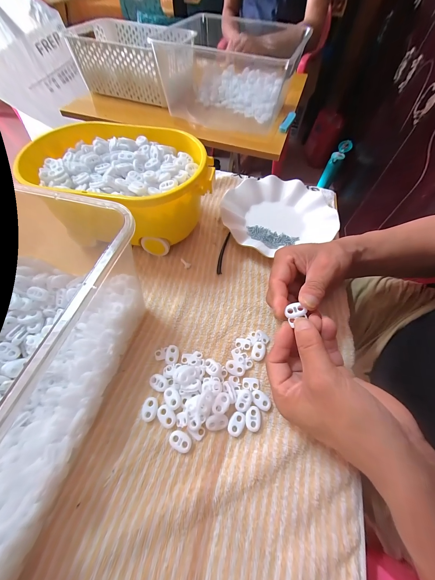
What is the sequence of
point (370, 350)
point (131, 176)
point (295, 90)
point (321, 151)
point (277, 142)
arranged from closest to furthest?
1. point (131, 176)
2. point (370, 350)
3. point (277, 142)
4. point (295, 90)
5. point (321, 151)

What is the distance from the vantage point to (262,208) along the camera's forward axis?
382 millimetres

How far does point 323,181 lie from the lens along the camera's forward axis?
45.31 inches

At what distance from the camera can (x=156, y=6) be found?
3.222 ft

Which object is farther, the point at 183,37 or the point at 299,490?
the point at 183,37

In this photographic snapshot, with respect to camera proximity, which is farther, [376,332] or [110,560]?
[376,332]

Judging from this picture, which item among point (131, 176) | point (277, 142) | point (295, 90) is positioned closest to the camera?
point (131, 176)

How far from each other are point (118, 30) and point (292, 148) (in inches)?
51.13

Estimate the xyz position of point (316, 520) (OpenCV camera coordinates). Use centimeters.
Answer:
(8.5, 19.9, 18.3)

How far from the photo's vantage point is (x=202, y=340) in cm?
26.4

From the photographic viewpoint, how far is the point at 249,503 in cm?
18.8

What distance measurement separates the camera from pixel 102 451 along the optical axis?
204 millimetres

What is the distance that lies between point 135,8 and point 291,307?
5.177ft

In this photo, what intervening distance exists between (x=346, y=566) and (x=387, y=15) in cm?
182.1

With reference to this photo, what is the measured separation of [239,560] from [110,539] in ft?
0.352

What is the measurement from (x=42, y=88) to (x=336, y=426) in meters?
1.295

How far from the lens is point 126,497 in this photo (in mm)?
190

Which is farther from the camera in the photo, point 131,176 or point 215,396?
point 131,176

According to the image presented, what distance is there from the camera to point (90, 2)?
55.17 inches

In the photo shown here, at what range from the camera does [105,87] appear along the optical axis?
596 millimetres

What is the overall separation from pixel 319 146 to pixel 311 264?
57.41 inches

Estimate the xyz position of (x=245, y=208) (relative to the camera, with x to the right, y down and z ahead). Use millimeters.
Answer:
(51, -145, 377)

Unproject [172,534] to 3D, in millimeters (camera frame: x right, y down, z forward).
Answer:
(-38, 203, 176)
